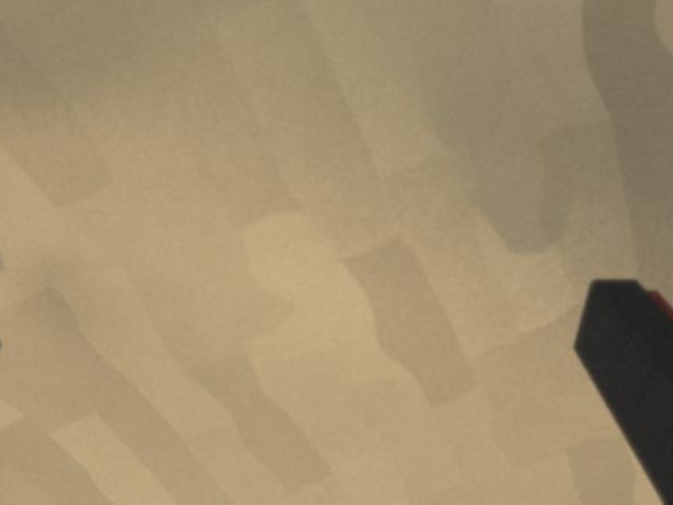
So how far away from us is the spot at (175, 431) in this picture? A rough figure will do. Tell me briefly.
Roughly 130 mm from the viewpoint.
For this image, determine the depth of the spot at (168, 162). A rough figure will do. Tell me briefly.
97 mm or so.
What distance is there between the spot at (32, 69) and the spot at (117, 303)? A rough figure will do. Tell me briefly.
Estimated: 47 mm.
Could you estimate how far the spot at (32, 69) is from the camera? A rough figure will do. Answer in a sentence.
The depth is 89 mm.
How far is the spot at (488, 188) from where the picture was taken? A rough figure will do. Tell me briefly.
Roughly 101 mm.
